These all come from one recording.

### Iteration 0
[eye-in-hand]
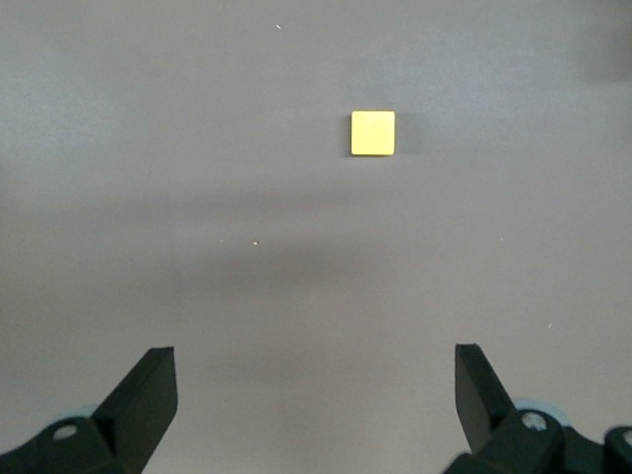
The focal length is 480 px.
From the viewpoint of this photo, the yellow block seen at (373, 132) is 54.3 cm away.

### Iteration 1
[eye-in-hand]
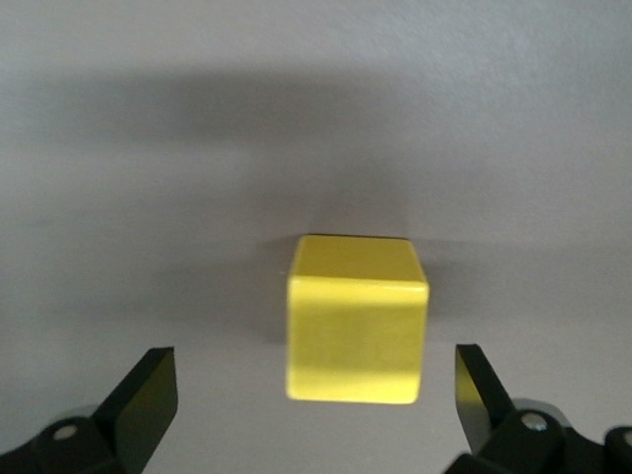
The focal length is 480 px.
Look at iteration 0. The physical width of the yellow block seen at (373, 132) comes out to 5.3 cm.
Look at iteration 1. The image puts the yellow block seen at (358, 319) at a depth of 16.9 cm.
